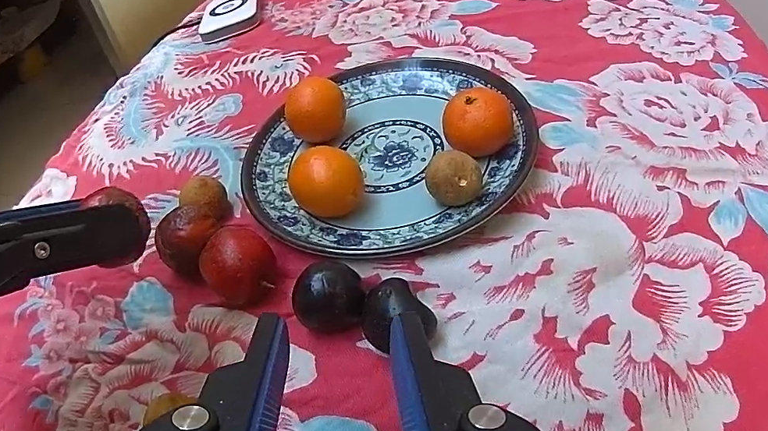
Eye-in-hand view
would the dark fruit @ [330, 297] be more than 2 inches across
no
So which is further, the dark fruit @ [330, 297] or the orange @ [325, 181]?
the orange
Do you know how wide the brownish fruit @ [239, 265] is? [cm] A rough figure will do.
3 centimeters
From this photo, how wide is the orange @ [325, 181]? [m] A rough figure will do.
0.03 meters
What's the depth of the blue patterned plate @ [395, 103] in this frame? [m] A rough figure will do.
0.27 meters
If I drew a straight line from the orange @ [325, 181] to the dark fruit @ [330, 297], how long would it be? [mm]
56 millimeters
